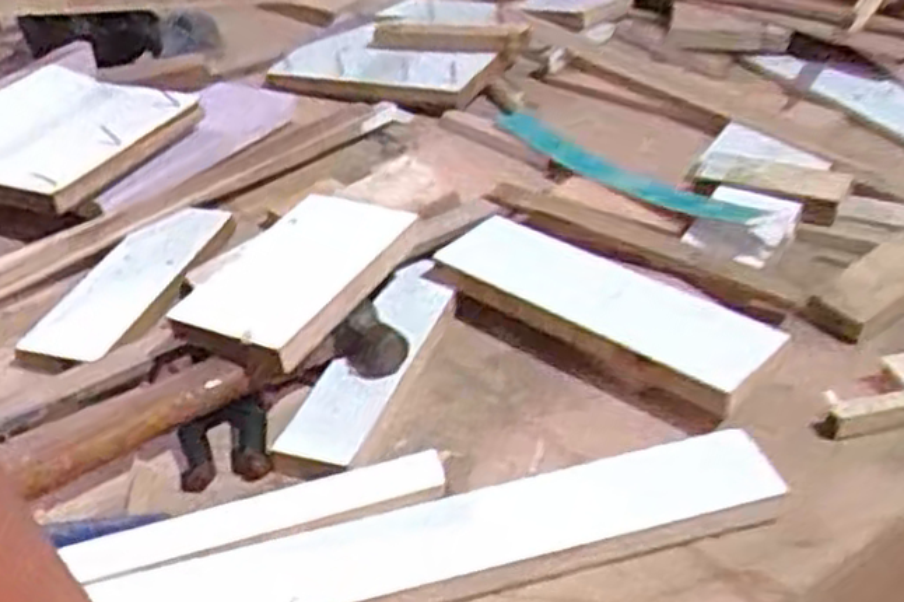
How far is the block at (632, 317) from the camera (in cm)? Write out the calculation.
Endpoints: (439, 249), (756, 375)
True size ≈ 20.9 cm
Size in the image = √((756 − 439)² + (375 − 249)²) = 341 px
Focal length ≈ 1010 px
Depth = focal length × true size ÷ size in the image = 1010 × 20.9 ÷ 341 = 61.9 cm
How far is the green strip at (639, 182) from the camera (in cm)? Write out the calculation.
Endpoints: (495, 119), (747, 223)
True size ≈ 20.6 cm
Size in the image = √((747 − 495)² + (223 − 119)²) = 273 px
Depth = focal length × true size ÷ size in the image = 1010 × 20.6 ÷ 273 = 76.2 cm
